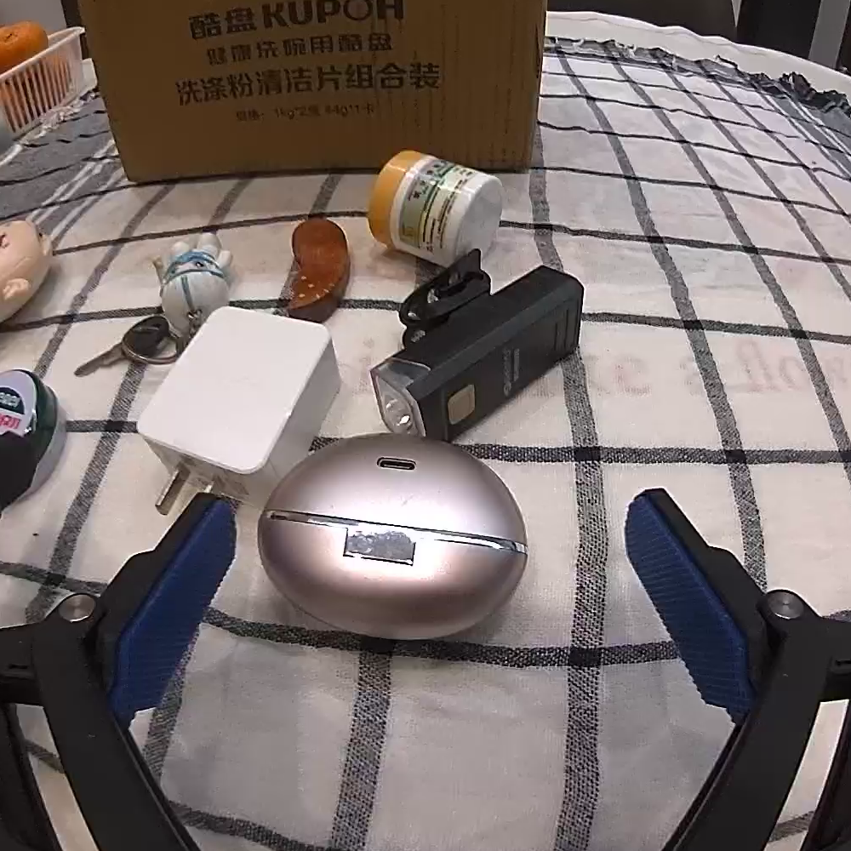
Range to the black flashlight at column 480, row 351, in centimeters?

Roughly 14.2 centimeters.

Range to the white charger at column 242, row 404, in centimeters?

Roughly 13.6 centimeters.

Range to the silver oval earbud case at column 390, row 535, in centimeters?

Roughly 10.5 centimeters.

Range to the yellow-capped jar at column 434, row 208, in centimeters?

Roughly 18.1 centimeters.

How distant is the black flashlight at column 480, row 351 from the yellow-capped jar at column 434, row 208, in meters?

Straight line: 0.064 meters.

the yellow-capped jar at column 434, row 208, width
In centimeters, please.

Close to 5.0 centimeters.

